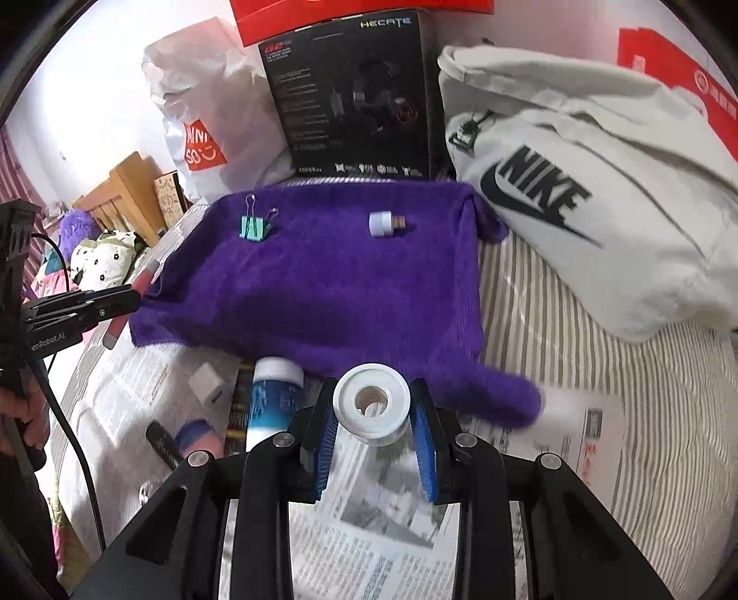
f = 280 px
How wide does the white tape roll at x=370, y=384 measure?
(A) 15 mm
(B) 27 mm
B
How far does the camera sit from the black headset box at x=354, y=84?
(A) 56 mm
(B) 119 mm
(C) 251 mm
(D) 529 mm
C
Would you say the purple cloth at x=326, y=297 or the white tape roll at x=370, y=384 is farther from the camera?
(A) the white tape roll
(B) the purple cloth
B
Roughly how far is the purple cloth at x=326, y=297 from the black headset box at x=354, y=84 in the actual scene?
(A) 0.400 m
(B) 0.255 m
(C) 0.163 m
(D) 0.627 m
B
